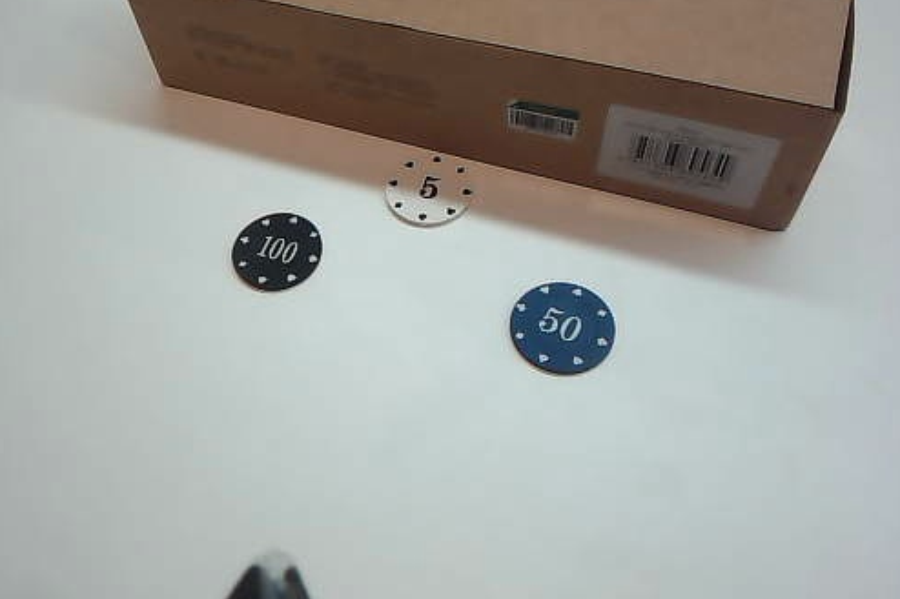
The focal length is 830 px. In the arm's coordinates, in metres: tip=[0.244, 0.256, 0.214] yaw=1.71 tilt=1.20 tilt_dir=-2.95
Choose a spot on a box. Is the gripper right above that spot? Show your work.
Box: at (685, 86)
Spot straight below the gripper: below the image
Error right in the image ≈ 0.107 m
Error up in the image ≈ 0.194 m
Image right, in the arm's axes = (cos(yaw), sin(yaw)) = (cos(1.71), sin(1.71)) = (-0.139, 0.990)
Image up, in the arm's axes = (-sin(yaw), cos(yaw)) = (-0.990, -0.139)
Move = error right * image right + error up * image up = 0.107 * (-0.139, 0.990) + 0.194 * (-0.990, -0.139) = (-0.207, 0.079) m
Target = tip + move = (0.244, 0.256) + (-0.207, 0.079) = (0.037, 0.335) m
Length of the move = sqrt((-0.207)^2 + 0.079^2) = 0.222 m
Lined up (within 0.02 m)? 0.222 >= 0.02, so no
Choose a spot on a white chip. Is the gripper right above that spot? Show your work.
White chip: at (430, 190)
Spot straight below the gripper: below the image
Error right in the image ≈ 0.015 m
Error up in the image ≈ 0.207 m
Image right, in the arm's axes = (cos(yaw), sin(yaw)) = (cos(1.71), sin(1.71)) = (-0.139, 0.990)
Image up, in the arm's axes = (-sin(yaw), cos(yaw)) = (-0.990, -0.139)
Move = error right * image right + error up * image up = 0.015 * (-0.139, 0.990) + 0.207 * (-0.990, -0.139) = (-0.207, -0.014) m
Target = tip + move = (0.244, 0.256) + (-0.207, -0.014) = (0.037, 0.242) m
Length of the move = sqrt((-0.207)^2 + (-0.014)^2) = 0.207 m
Lined up (within 0.02 m)? 0.207 >= 0.02, so no
